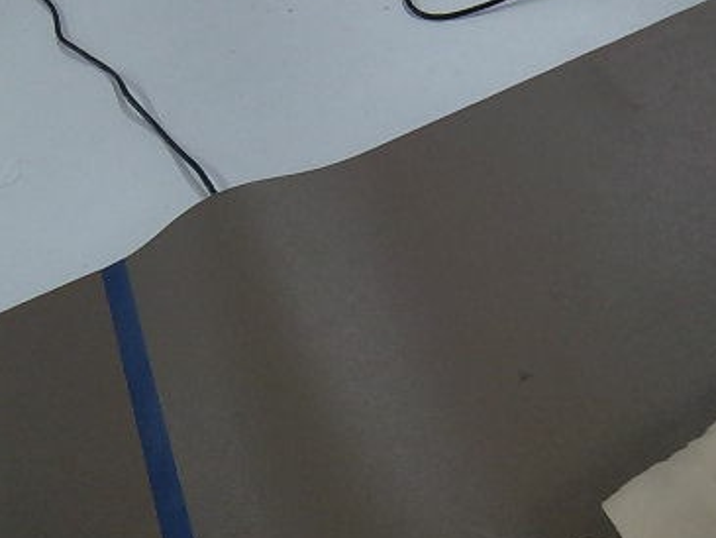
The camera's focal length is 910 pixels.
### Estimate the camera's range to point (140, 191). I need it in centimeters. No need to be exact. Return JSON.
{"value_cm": 53}

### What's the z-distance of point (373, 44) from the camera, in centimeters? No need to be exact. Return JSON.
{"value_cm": 55}

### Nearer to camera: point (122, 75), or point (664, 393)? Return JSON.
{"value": "point (664, 393)"}

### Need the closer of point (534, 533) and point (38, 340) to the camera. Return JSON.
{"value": "point (534, 533)"}

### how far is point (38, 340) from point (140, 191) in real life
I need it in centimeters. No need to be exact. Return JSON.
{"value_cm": 20}

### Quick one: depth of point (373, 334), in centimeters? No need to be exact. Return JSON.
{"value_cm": 31}

